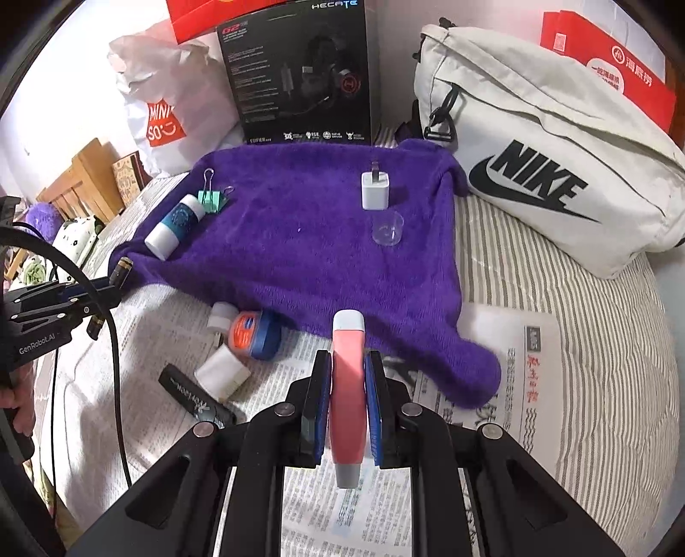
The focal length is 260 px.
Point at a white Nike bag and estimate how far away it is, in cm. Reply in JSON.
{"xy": [552, 146], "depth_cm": 15.3}
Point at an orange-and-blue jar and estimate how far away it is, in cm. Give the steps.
Position in the image: (253, 330)
Endpoints: (250, 358), (259, 311)
Size in the image = √((259 − 250)² + (358 − 311)²) = 48 px
Actual size ≈ 3.3 cm
Distance = focal length × actual size / size in the image = 260 × 3.3 / 48 = 17.9 cm
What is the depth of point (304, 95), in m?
0.29
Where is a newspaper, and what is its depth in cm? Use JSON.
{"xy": [300, 506], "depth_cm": 12.1}
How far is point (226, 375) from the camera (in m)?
0.15
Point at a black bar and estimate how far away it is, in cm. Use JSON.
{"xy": [195, 401], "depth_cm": 15.4}
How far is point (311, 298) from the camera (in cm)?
16.3
